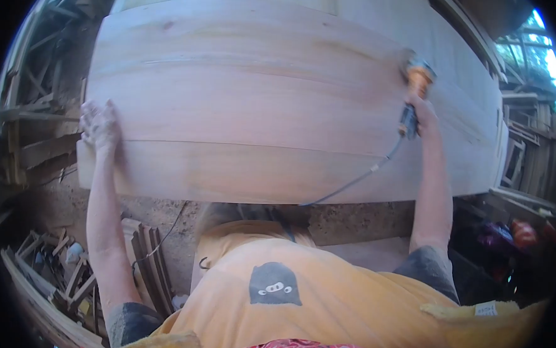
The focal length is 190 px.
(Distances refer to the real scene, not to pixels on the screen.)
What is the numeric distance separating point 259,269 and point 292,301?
101mm

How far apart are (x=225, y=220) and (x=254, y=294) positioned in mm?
416

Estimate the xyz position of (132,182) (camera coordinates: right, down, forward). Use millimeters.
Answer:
(-367, 23, 387)

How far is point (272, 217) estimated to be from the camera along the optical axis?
0.703m

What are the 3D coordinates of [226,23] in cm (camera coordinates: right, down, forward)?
(-11.8, -33.6, 32.6)

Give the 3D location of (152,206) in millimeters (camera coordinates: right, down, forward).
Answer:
(-908, 237, 1169)

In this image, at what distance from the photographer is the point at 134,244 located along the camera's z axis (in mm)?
938

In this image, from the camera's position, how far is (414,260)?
22.0 centimetres

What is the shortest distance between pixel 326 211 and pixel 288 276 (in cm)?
129.9

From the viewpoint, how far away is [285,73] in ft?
1.274

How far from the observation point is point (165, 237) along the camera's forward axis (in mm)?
1225

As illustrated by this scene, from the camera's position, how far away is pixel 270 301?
213 millimetres

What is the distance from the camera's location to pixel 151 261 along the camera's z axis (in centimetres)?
114.6

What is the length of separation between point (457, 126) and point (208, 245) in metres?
1.001

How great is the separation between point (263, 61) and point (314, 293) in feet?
1.440

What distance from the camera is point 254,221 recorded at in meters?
0.638

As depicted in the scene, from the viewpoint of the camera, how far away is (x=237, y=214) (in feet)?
2.176

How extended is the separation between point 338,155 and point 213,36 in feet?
1.330
